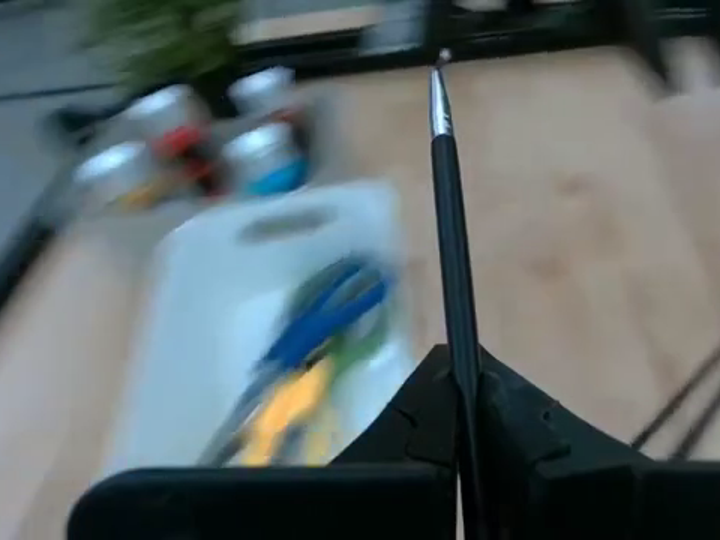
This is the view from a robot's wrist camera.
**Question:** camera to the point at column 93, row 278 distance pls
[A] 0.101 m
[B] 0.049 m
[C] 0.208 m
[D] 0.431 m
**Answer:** D

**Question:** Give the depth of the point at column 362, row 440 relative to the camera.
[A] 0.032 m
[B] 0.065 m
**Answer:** B

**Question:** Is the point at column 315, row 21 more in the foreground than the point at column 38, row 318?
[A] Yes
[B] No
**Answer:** B

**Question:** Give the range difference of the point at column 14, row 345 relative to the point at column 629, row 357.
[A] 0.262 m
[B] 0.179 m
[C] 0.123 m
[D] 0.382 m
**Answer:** C

